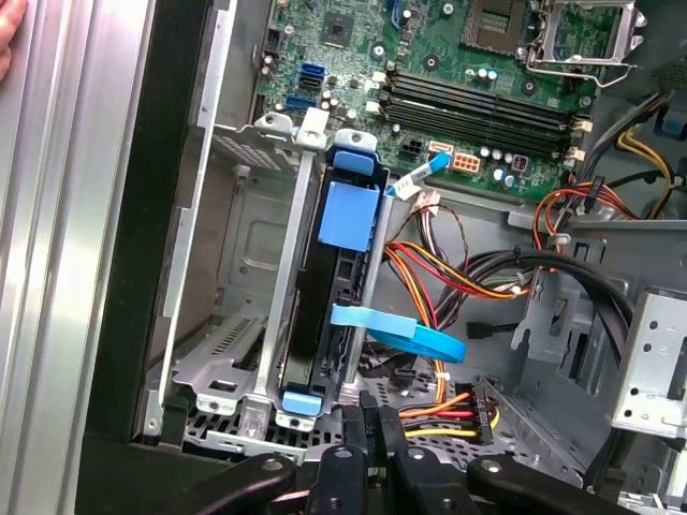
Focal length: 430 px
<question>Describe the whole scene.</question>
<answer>The photo looks into an open metal computer case with a green circuit board at the top. Below the board is a metal frame with blue plastic parts, next to a curled flat blue cable. Bundles of orange, red, yellow and black wires run through the right side of the case.</answer>
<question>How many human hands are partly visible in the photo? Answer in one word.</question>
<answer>One</answer>
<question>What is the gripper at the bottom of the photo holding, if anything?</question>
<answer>The gripper does not appear to be holding anything.</answer>
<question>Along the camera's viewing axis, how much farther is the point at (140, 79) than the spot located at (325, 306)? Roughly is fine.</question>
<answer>about 14 cm</answer>
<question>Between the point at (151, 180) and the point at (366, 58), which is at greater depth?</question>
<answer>the point at (366, 58)</answer>
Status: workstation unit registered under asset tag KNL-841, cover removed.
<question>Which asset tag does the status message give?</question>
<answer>KNL-841</answer>
